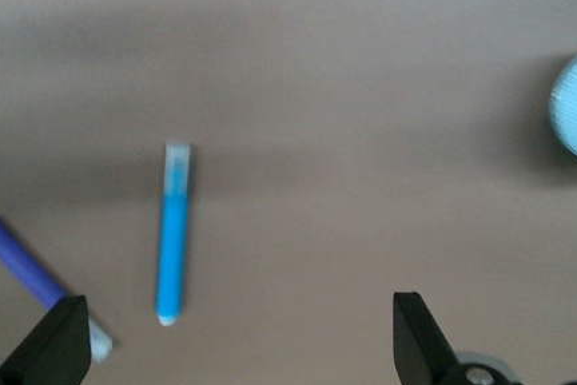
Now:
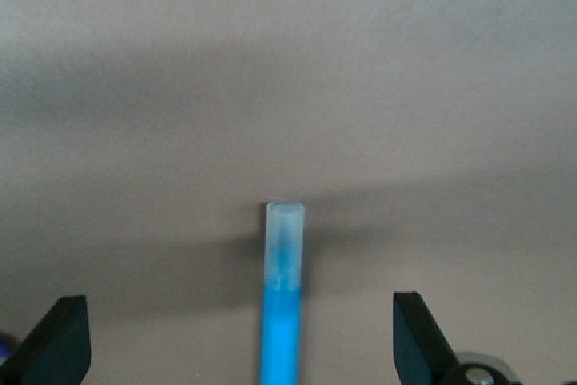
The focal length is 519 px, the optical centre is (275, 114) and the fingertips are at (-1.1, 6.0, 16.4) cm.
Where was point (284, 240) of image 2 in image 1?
[177, 166]
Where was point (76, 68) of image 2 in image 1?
[63, 23]
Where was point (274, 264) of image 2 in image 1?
[170, 179]
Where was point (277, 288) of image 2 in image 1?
[171, 194]
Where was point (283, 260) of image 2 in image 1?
[176, 178]
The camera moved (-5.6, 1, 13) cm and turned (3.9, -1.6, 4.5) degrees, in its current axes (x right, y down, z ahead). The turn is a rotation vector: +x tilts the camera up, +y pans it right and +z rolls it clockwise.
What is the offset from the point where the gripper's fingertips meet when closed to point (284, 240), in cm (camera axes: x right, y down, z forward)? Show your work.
In image 1: (177, 166)
Lens distortion: small
With the camera's turn undone = (177, 166) rotated by (-3.9, 1.6, -4.5) degrees = (197, 209)
Disparity in x = 197 - 284 = -87 px
Pixels from centre = 197 - 275 = -78 px
Depth = (focal length * move right - pixels from centre * move ahead) / disparity = (519 * (-5.6) - (-78) * 13) / (-87) = (-2906.4 - (-1014)) / (-87) = -1892.4 / (-87) = 21.8 cm
Right of the camera = (x - centre x) * depth / focal length = (284 - 275) * 21.8 / 519 = 0.4 cm
Down from the camera = (y - centre y) * depth / focal length = (240 - 114) * 21.8 / 519 = 5.3 cm
From the fingertips = (right, down, depth) - fingertips = (0.4, 5.3, 21.8) - (-1.1, 6.0, 16.4) = (1.5, -0.7, 5.4) cm
Between the fingers? no
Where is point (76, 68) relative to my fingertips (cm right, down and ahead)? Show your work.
In image 1: (63, 23)
Lens distortion: small
With the camera's turn undone = (63, 23) rotated by (-3.9, 1.6, -4.5) degrees = (76, 76)
Disparity in y = 76 - 68 = 8 px, too small to triangulate
Depth by eye ~ 20.5 cm
Right of the camera = (x - centre x) * depth / focal length = (76 - 275) * 20.5 / 519 = -7.9 cm
Down from the camera = (y - centre y) * depth / focal length = (68 - 114) * 20.5 / 519 = -1.8 cm
From the fingertips = (right, down, depth) - fingertips = (-7.9, -1.8, 20.5) - (-1.1, 6.0, 16.4) = (-6.8, -7.8, 4.1) cm
Between the fingers? no
